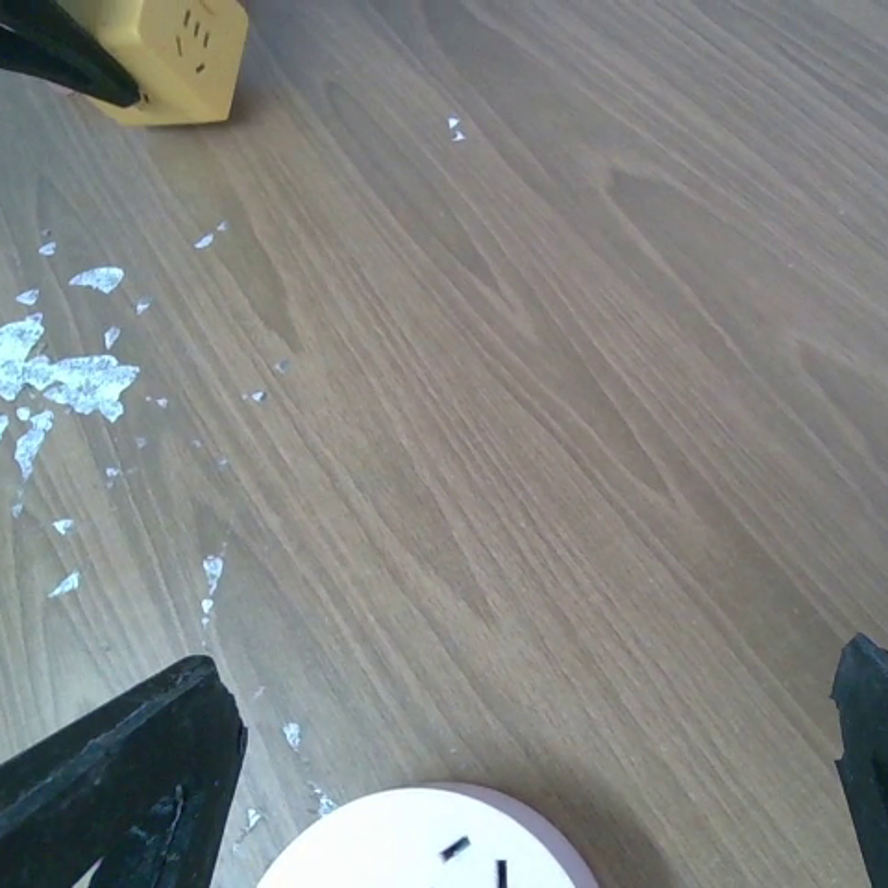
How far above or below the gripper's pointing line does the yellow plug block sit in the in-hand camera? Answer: Target offset 90 mm up.
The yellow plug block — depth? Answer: Roughly 307 mm.
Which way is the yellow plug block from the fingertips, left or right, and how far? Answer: Looks like 152 mm left.
